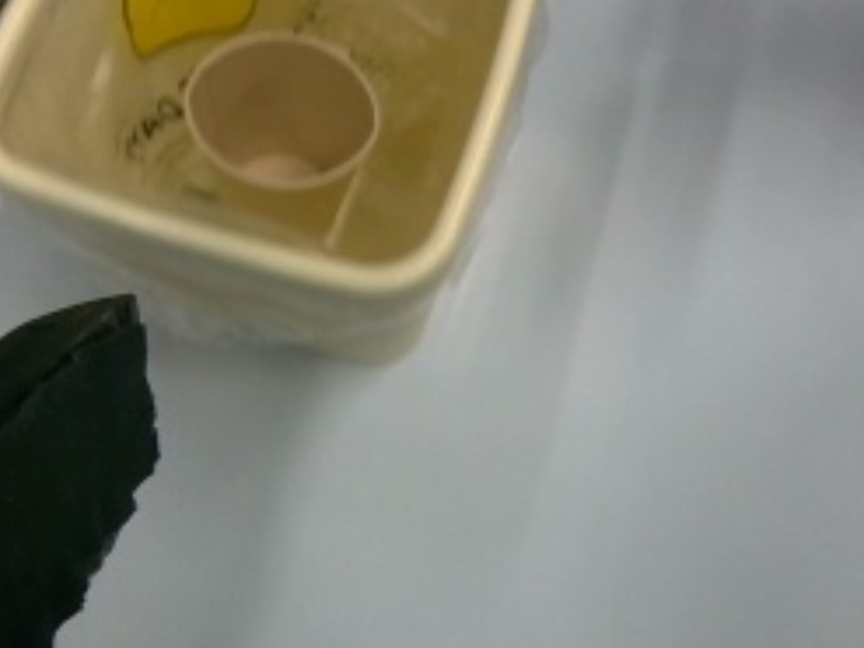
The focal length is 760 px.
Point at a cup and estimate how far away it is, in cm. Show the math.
Position in the image: (285, 120)
Edge pixels: (191, 81), (357, 164)
Apparent size = √((357 − 191)² + (164 − 81)²) = 186 px
Real size ≈ 8.3 cm
Distance = focal length × real size ÷ apparent size = 760 × 8.3 ÷ 186 = 33.9 cm
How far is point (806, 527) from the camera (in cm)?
35.5
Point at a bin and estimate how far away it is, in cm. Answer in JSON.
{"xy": [442, 264], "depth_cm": 22.8}
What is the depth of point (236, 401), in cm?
35.7
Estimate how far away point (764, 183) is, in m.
0.404
